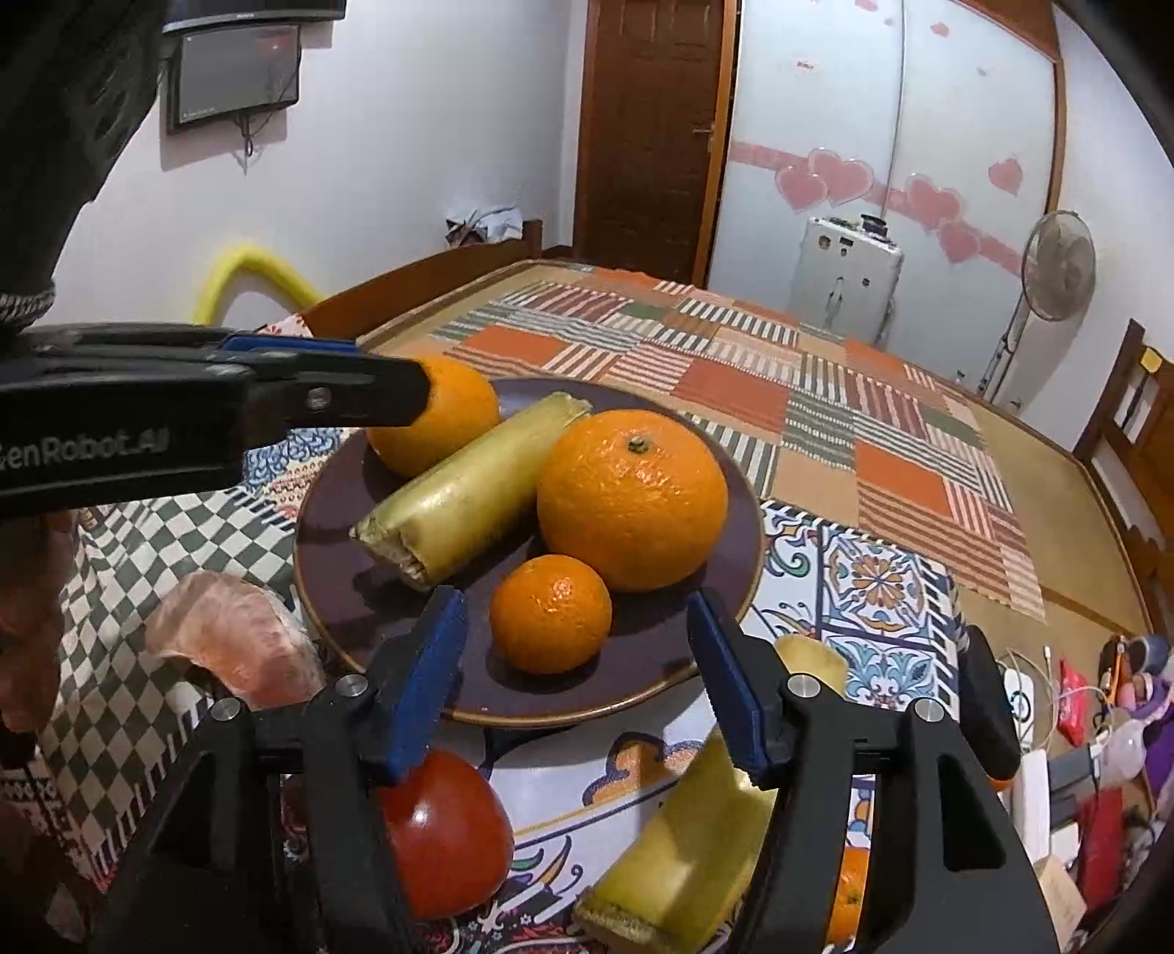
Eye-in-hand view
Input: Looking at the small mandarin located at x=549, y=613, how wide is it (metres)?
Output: Close to 0.036 m.
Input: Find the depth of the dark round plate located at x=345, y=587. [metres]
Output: Close to 0.153 m.
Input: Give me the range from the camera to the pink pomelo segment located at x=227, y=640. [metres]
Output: 0.117 m.
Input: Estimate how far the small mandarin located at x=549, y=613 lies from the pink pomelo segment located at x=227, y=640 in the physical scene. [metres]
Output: Around 0.116 m, point to point.
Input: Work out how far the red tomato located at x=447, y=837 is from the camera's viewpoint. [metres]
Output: Somewhere near 0.073 m.
